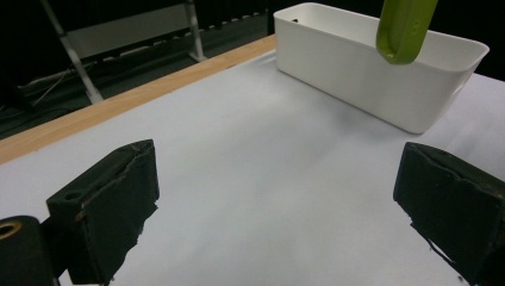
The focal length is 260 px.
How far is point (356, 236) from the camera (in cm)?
23.8
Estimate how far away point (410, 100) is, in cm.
30.5
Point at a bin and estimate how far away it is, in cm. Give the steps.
Position in the image: (371, 78)
Opposite edges: (276, 47), (459, 90)
Span in the image = √((459 − 276)² + (90 − 47)²) = 188 px
Actual span ≈ 26.0 cm
Distance = focal length × actual span / span in the image = 260 × 26.0 / 188 = 36.0 cm
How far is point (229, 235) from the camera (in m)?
0.242
